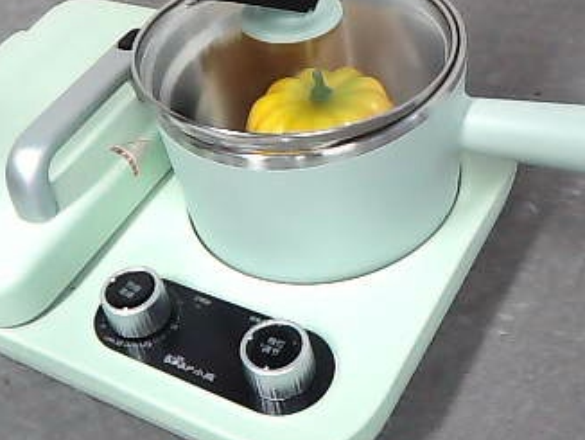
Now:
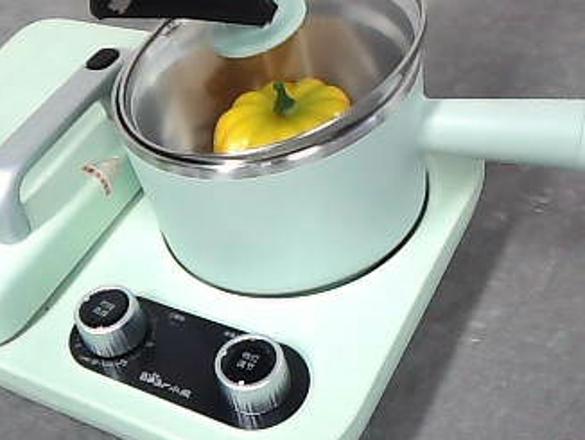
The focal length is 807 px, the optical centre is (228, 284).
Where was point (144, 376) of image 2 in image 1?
[168, 358]
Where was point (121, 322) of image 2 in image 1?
[146, 304]
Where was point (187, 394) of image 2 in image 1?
[211, 377]
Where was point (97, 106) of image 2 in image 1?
[127, 87]
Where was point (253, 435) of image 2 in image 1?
[277, 421]
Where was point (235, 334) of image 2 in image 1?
[261, 320]
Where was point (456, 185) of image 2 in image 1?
[489, 179]
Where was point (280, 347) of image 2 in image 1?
[306, 333]
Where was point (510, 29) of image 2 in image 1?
[546, 18]
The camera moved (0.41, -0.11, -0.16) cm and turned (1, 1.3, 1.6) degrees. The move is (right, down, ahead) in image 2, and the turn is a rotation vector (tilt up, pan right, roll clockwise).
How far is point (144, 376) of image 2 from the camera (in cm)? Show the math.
Same point in image 1: (168, 358)
Lens distortion: small
Corrected for the turn = (168, 358) rotated by (-1, -1.3, -1.6) degrees = (152, 374)
Parallax in x = 152 − 144 = 8 px, too small to triangulate
Depth by eye ≈ 40.3 cm
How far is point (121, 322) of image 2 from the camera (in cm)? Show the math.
Same point in image 1: (146, 304)
Lens distortion: small
Corrected for the turn = (146, 304) rotated by (-1, -1.3, -1.6) degrees = (128, 321)
Parallax in x = 128 − 121 = 7 px, too small to triangulate
Depth by eye ≈ 40.6 cm
